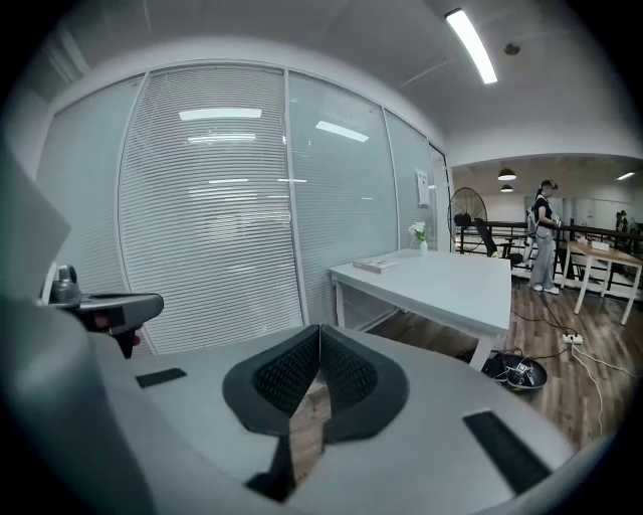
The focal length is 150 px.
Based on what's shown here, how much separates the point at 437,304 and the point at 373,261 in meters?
0.574

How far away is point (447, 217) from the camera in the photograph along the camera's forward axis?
2228 mm

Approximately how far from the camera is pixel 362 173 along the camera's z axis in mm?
1146

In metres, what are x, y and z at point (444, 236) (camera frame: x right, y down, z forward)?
(2.040, -0.314, 2.166)

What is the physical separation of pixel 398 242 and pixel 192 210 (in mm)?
1674

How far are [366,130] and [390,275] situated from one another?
1.297m

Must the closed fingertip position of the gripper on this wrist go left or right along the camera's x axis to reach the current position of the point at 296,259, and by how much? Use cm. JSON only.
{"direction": "left", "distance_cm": 16.7}

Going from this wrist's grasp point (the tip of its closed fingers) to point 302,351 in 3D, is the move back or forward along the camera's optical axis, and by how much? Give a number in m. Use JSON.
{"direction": "back", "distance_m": 0.023}

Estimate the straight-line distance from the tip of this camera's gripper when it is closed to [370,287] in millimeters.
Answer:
658

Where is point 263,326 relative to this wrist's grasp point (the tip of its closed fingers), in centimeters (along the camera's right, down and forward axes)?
(-39.5, 41.9, 80.8)

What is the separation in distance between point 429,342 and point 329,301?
0.954 metres

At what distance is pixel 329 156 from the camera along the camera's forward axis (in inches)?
39.14

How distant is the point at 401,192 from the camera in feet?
4.623

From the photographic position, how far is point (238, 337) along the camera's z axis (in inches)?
32.93

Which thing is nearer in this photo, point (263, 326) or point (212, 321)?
point (212, 321)

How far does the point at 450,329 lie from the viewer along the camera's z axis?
110.5cm

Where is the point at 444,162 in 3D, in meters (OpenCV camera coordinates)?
(2.288, -1.769, 2.158)

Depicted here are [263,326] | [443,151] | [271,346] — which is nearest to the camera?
[271,346]

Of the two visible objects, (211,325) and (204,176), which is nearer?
(204,176)

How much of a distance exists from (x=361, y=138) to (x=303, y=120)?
528mm

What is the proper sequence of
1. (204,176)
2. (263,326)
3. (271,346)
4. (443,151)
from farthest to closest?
1. (443,151)
2. (263,326)
3. (204,176)
4. (271,346)

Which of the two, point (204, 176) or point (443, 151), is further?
point (443, 151)

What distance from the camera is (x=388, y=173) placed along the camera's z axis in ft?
4.248

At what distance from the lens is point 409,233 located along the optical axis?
1533 millimetres

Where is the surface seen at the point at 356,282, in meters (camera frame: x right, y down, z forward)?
(0.174, 0.146, 0.809)

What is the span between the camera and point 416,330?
122.5 centimetres

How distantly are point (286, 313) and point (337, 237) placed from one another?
2.107 feet
